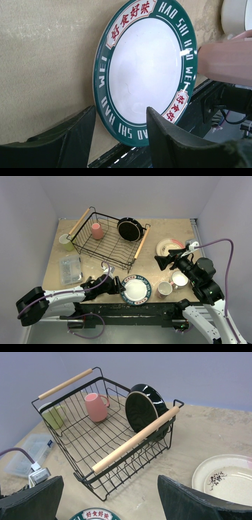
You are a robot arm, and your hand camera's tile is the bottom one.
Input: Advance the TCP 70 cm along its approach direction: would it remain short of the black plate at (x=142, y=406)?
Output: no
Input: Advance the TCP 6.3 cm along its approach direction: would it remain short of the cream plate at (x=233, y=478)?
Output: yes
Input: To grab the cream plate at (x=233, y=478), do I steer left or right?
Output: right
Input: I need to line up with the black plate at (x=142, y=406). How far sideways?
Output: right: 10.5 cm
